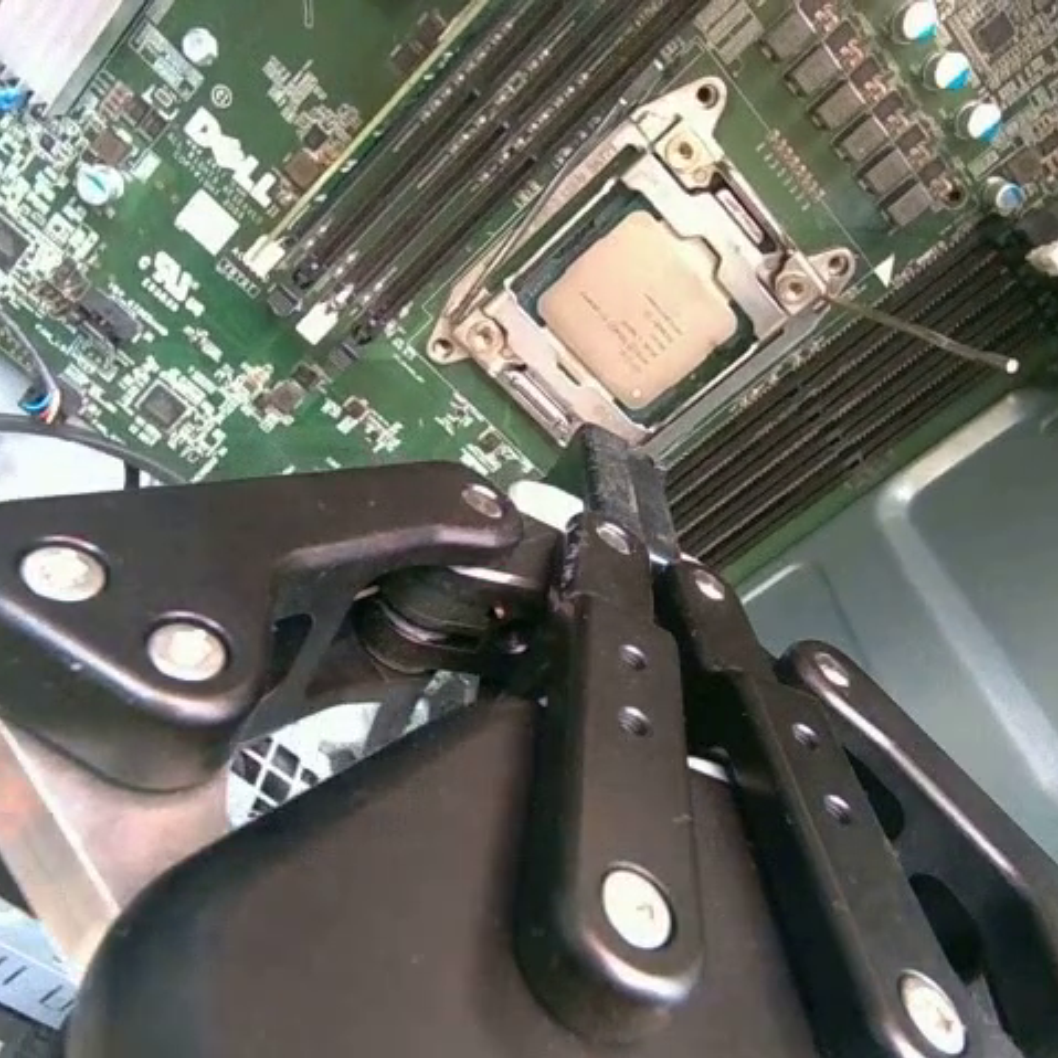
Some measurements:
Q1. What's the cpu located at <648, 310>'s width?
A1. 4.4 cm

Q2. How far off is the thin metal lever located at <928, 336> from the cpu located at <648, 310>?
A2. 7.8 cm

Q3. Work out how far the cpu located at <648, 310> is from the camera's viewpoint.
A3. 23.6 cm

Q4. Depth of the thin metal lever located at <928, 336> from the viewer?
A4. 24.0 cm

